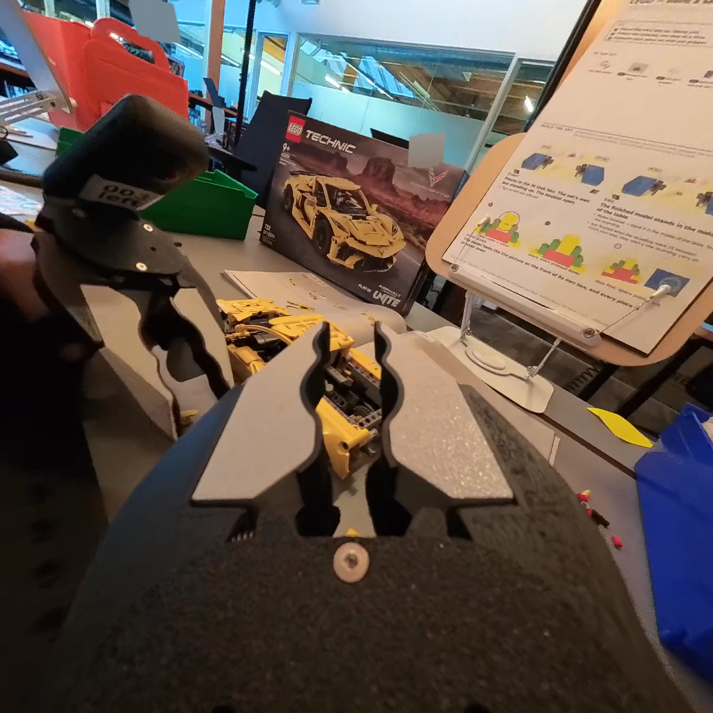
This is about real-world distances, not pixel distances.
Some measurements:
From the spot at pixel (x=306, y=272) to the spot at pixel (x=201, y=338) it is 46.1 cm.
The actual distance between the spot at pixel (x=150, y=592) and the spot at pixel (x=184, y=483) is close to 2.2 cm.
Measured in 3D, the distance from the spot at pixel (x=315, y=160) to the spot at pixel (x=12, y=615) is 67.4 cm.
The range from the camera to the spot at pixel (x=306, y=272) is 64.1 cm.
The distance between the lens and the spot at pixel (x=12, y=615) is 11.3 cm.
The estimated depth of the spot at pixel (x=351, y=325) from the camera is 42.0 cm.
